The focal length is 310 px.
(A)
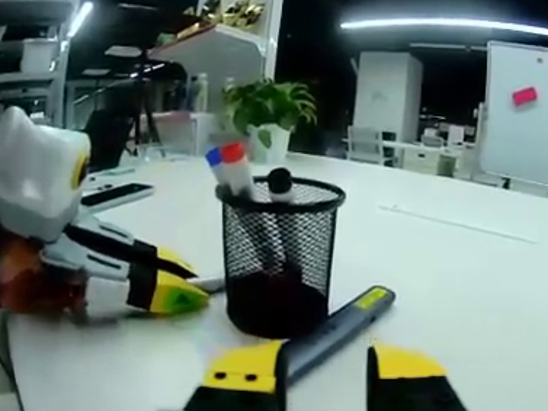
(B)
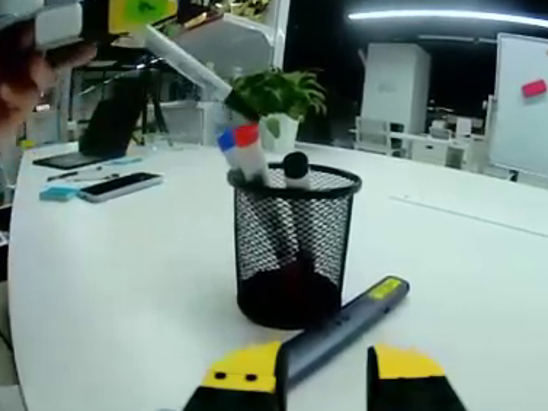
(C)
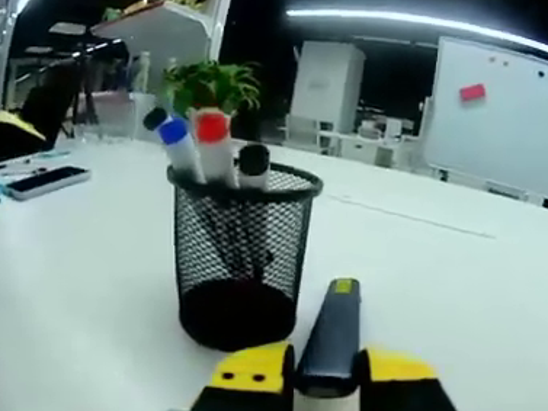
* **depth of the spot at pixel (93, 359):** 5 in.
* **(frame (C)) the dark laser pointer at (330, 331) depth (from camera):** 5 in.
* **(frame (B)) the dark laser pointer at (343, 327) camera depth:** 7 in.
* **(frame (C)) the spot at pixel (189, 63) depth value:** 50 in.
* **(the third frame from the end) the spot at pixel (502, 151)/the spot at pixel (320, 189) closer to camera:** The spot at pixel (320, 189).
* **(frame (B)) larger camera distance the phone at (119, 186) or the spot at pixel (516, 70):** The spot at pixel (516, 70).
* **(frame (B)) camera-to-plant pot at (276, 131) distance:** 39 in.
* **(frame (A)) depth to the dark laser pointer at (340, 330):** 7 in.
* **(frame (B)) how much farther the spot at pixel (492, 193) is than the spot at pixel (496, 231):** 9 in.
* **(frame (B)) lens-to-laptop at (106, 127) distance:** 35 in.
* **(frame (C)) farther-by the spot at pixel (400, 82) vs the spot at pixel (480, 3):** 116 in.
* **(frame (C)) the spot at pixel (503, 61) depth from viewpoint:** 35 in.
